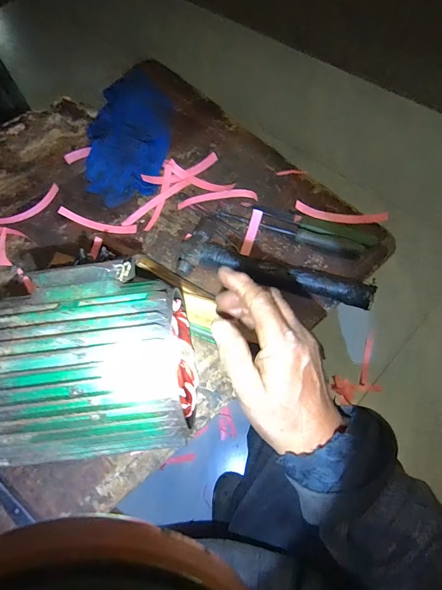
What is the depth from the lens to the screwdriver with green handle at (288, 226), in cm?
55.9
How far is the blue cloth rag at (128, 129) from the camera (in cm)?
66.0
